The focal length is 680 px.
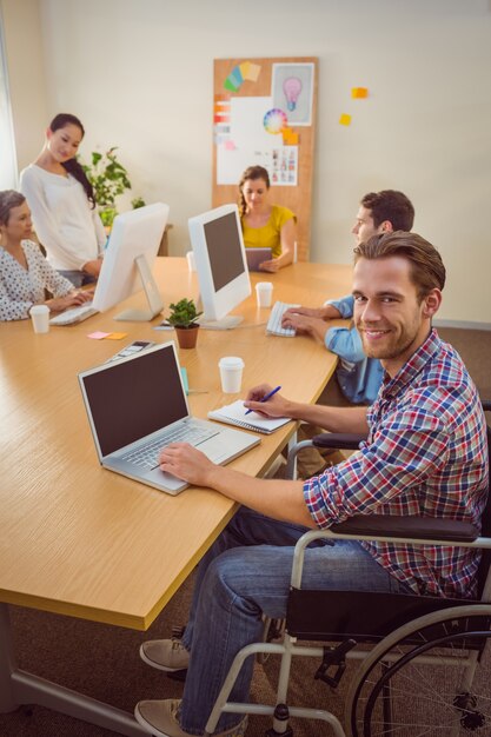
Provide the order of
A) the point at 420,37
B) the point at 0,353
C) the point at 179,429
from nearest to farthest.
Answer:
the point at 179,429 < the point at 0,353 < the point at 420,37

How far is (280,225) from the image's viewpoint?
12.7ft

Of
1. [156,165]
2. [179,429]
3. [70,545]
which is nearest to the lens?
[70,545]

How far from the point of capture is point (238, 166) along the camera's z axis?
523cm

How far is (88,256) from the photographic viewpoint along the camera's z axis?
362cm

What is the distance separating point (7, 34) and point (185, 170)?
5.15ft

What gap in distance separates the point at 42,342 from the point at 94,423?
1098 mm

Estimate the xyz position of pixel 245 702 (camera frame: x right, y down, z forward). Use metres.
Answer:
(0.00, 0.72, 1.46)

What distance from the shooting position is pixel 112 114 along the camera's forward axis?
543 centimetres

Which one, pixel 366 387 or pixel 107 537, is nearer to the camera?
pixel 107 537

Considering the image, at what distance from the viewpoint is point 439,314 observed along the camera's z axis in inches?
203

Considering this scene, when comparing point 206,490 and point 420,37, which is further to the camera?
point 420,37

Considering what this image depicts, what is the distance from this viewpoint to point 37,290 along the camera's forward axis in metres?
2.95

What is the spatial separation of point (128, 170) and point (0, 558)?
4702 millimetres

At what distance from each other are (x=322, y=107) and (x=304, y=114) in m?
0.14

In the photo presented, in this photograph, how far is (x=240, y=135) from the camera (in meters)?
5.15

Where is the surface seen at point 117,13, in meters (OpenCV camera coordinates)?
(-0.97, -2.68, 5.15)

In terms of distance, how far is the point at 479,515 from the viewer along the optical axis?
144 centimetres

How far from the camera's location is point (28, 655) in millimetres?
1965

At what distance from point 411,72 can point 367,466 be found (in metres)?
4.17

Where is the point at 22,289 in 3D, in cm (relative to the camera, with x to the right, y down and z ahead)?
(-94, -34, 289)

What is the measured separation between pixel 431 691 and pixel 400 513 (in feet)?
1.46

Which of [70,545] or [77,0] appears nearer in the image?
[70,545]
